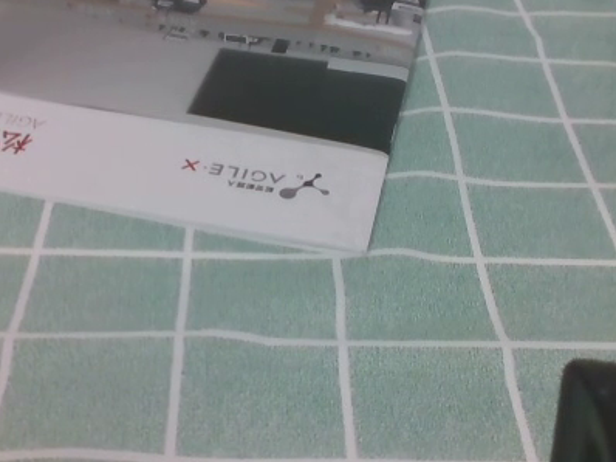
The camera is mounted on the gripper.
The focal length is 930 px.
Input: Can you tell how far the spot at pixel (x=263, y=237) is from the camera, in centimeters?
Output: about 31.2 cm
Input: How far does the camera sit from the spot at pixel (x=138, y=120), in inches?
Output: about 14.0 in
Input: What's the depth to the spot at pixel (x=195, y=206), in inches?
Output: about 12.7 in
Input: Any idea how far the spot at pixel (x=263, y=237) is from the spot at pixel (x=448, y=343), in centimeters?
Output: about 7.1 cm
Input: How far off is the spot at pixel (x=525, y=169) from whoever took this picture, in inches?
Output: about 13.8 in
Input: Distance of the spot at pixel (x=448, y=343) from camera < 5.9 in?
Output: no
